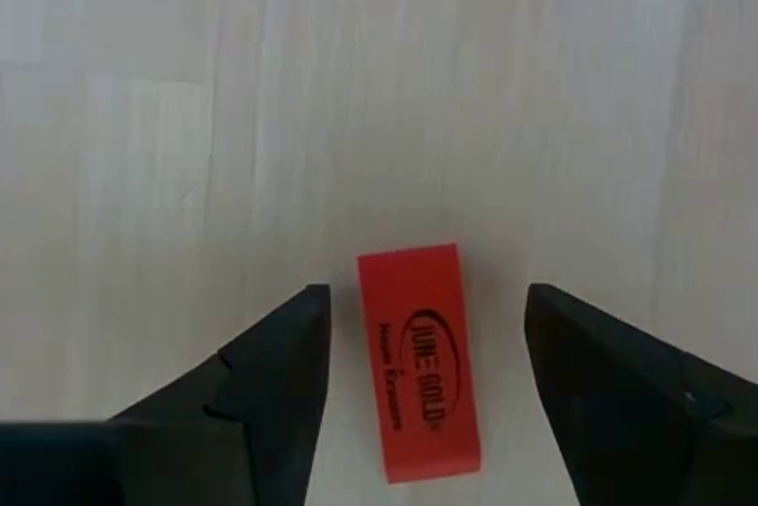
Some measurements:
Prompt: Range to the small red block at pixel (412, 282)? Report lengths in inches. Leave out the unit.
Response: 4.4

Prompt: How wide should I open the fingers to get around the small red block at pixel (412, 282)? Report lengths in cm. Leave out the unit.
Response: 2.0

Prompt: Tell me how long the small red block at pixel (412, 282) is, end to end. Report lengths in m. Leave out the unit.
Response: 0.048

